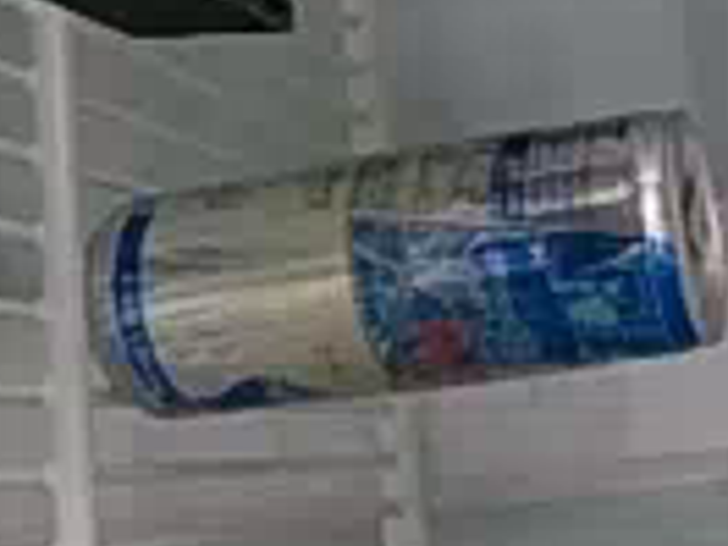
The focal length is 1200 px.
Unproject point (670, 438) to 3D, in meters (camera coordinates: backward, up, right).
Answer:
(-0.390, -0.055, 0.101)

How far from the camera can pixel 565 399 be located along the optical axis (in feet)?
1.339

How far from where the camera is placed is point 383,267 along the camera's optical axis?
0.253 metres

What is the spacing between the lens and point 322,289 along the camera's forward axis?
0.259 meters

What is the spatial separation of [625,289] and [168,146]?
16.3 cm

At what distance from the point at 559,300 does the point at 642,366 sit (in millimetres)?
168

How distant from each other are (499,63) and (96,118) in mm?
169

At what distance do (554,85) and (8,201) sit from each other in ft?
0.686

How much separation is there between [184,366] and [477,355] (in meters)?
0.064

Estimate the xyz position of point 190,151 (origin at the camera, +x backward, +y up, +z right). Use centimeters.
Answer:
(-36.5, 3.4, -4.6)

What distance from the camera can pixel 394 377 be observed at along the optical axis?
0.265m

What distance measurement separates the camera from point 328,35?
441mm

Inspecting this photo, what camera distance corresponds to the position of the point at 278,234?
265mm

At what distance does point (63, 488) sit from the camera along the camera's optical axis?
269 millimetres

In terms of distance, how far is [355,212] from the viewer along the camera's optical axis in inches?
10.18

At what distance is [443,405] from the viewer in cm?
42.5

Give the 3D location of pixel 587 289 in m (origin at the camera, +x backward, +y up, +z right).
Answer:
(-0.237, -0.003, 0.044)
